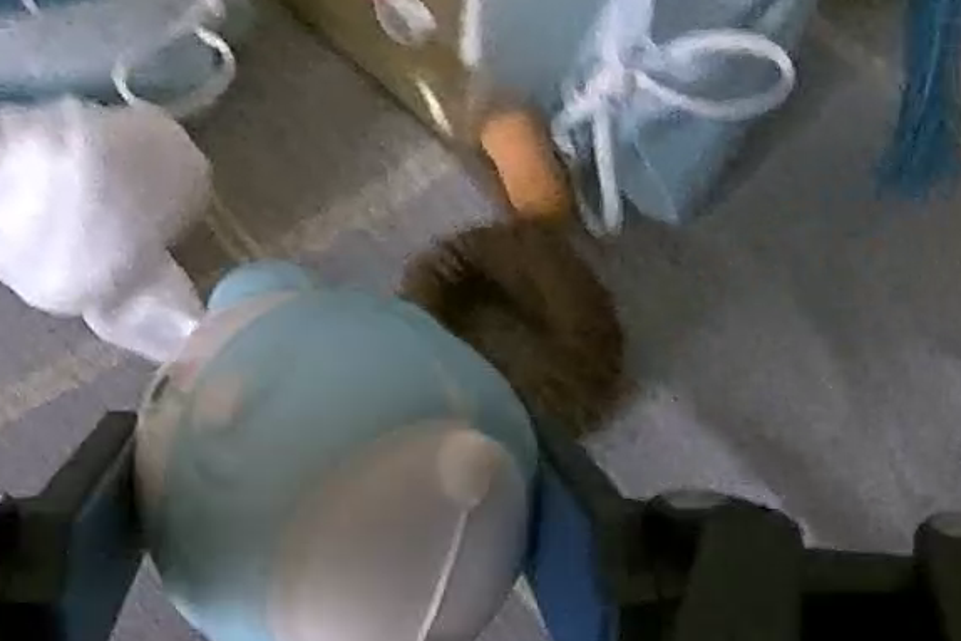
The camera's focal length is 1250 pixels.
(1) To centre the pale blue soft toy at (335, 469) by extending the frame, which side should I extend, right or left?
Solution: left
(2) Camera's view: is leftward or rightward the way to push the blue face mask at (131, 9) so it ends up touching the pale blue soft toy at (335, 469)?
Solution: rightward
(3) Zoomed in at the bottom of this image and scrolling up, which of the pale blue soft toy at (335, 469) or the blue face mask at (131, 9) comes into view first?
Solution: the pale blue soft toy
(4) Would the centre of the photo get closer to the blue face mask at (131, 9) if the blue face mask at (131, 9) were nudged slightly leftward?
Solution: no
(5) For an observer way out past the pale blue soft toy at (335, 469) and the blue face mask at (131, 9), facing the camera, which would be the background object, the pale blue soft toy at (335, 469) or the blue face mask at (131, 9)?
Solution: the pale blue soft toy
